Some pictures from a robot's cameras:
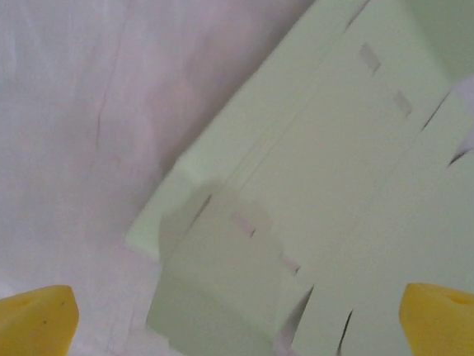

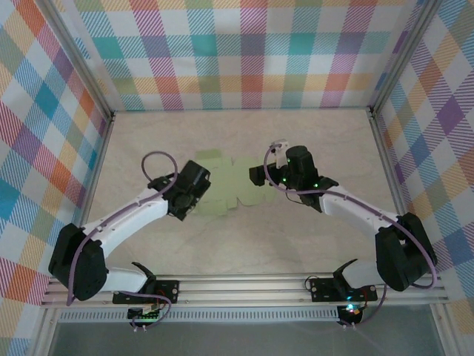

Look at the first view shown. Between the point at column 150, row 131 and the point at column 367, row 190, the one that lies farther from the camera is the point at column 367, row 190.
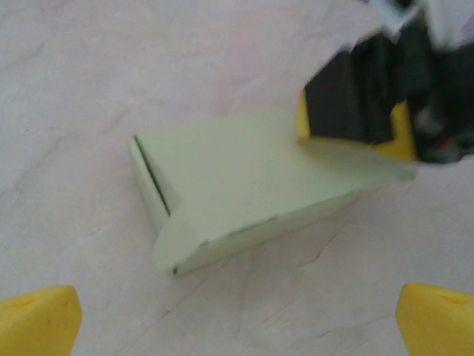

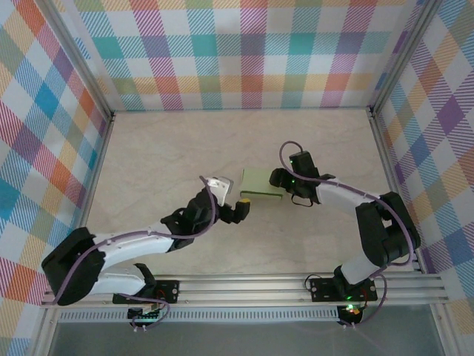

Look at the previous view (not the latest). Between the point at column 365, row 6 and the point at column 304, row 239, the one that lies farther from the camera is the point at column 365, row 6.
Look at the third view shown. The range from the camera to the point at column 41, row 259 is 22cm.
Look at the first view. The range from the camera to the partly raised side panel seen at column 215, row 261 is 20cm.
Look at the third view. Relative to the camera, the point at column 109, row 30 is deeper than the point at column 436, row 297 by 32cm.
